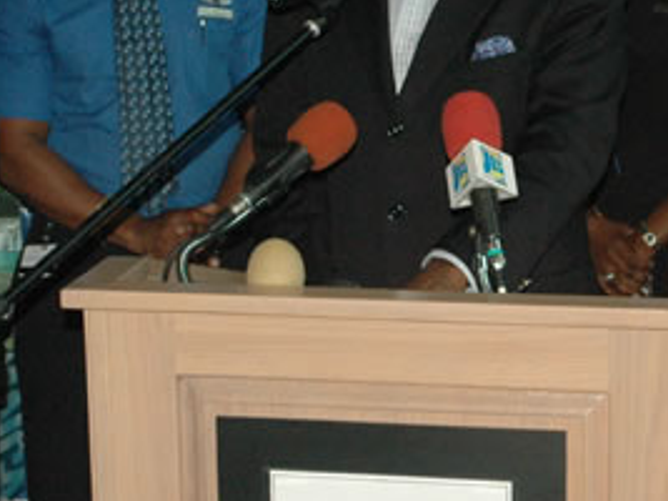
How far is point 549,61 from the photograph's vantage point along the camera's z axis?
3038 millimetres

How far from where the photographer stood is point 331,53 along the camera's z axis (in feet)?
10.3

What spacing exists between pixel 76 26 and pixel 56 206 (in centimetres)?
37

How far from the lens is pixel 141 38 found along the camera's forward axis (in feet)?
12.8

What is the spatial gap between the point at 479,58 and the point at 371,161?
0.25 metres

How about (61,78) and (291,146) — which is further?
(61,78)

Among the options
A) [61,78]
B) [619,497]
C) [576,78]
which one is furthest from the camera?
[61,78]

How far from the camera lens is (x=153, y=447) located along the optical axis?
7.70 feet

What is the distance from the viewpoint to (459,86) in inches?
119

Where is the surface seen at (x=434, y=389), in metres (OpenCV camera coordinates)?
(0.12, 0.16, 2.24)

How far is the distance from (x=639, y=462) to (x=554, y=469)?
0.32 ft

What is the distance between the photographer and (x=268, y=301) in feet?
7.42

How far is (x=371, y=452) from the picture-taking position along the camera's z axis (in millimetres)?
2254

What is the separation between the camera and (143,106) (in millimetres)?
3904

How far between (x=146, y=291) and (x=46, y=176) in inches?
64.4

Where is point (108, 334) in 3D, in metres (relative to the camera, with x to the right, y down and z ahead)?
(-0.27, 0.10, 2.35)

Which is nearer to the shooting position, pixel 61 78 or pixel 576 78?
pixel 576 78

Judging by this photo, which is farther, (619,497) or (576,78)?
(576,78)

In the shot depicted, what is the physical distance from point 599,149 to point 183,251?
0.87 m

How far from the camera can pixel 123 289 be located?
2.32 metres

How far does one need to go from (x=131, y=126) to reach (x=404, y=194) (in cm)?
98

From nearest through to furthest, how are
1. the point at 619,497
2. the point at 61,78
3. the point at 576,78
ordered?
the point at 619,497, the point at 576,78, the point at 61,78

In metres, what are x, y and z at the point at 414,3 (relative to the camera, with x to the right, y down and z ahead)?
(0.13, -0.40, 3.11)
